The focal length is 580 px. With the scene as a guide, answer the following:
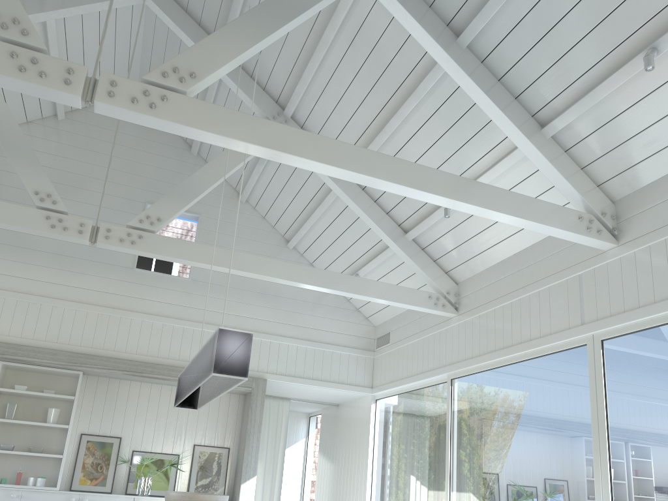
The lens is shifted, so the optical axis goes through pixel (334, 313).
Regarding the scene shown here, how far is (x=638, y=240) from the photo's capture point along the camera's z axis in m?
4.46

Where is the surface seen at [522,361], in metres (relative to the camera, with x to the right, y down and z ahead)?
(1.82, 0.46, 5.55)

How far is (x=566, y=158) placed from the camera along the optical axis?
15.3 ft

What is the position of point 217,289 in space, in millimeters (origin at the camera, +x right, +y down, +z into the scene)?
(-1644, -343, 8117)

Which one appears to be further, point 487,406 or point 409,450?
point 409,450

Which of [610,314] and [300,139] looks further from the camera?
[610,314]

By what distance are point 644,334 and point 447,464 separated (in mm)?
2813

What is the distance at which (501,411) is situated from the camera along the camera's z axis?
5713 mm

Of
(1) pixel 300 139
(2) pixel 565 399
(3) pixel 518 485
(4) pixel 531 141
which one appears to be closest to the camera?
(1) pixel 300 139

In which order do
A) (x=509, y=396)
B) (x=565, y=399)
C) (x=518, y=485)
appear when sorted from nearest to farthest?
(x=565, y=399)
(x=518, y=485)
(x=509, y=396)

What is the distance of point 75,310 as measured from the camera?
7.38m

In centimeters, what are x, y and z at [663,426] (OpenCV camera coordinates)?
(230, 79, 402)

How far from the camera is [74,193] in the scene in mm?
7720

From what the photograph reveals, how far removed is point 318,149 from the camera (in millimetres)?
3816

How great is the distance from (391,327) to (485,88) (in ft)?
14.1

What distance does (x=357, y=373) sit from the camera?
8595 mm

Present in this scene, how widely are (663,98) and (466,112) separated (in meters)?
1.64

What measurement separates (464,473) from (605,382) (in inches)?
81.8

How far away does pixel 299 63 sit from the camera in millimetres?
5898

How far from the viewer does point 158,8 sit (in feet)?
20.6

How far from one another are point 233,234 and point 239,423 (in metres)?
2.72

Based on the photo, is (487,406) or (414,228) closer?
(487,406)

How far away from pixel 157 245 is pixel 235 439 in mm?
3448
